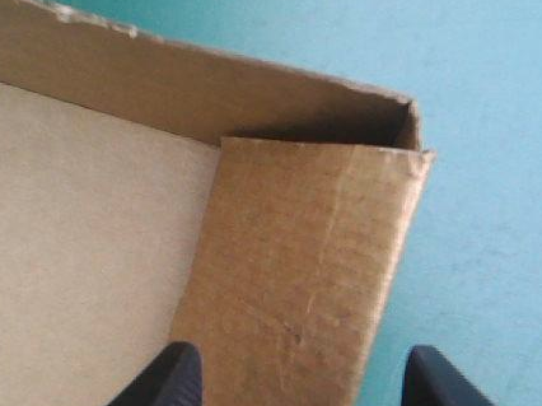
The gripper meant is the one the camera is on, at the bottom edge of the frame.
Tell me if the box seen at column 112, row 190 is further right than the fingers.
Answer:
No
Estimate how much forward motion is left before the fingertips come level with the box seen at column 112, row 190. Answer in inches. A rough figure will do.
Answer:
5 in
